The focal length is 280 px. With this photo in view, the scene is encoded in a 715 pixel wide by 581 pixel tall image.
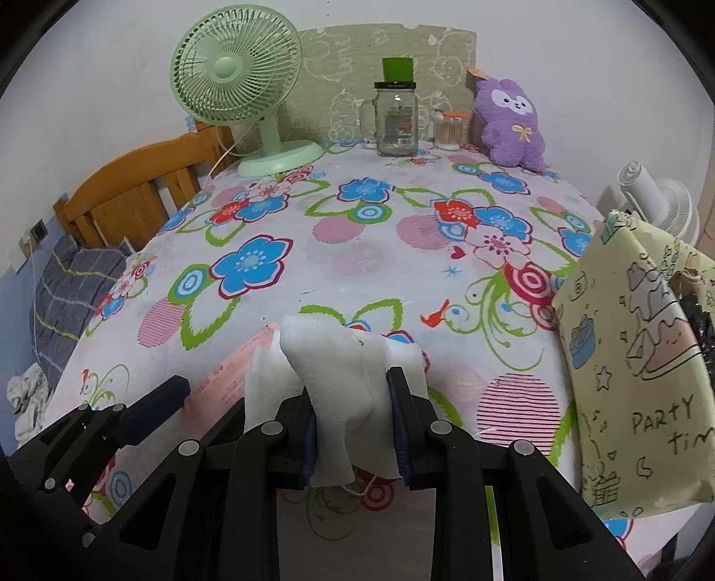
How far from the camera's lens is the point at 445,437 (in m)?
0.07

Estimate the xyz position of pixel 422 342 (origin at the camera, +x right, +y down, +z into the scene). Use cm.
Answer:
(4.4, 2.3, 17.6)

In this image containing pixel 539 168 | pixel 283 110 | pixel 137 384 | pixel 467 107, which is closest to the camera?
pixel 137 384

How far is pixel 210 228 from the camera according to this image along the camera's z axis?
12.32 inches

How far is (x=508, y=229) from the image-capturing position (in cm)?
25.9

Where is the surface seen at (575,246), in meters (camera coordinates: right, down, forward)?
(0.254, -0.070, 0.237)

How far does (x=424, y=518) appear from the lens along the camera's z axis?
0.338 feet

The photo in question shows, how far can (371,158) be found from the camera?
1.419 ft

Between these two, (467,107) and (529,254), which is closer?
(529,254)

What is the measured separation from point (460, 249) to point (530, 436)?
0.559ft

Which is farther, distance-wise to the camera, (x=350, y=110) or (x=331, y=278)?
(x=350, y=110)

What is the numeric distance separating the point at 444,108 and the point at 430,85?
0.206 ft

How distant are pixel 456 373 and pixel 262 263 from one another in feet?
0.63

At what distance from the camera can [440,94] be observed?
436 mm

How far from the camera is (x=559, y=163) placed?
1.609ft

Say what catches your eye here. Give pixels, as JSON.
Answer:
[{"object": "green cylinder", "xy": [398, 69]}]

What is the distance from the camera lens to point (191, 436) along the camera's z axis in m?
0.13

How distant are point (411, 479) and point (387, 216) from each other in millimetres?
265
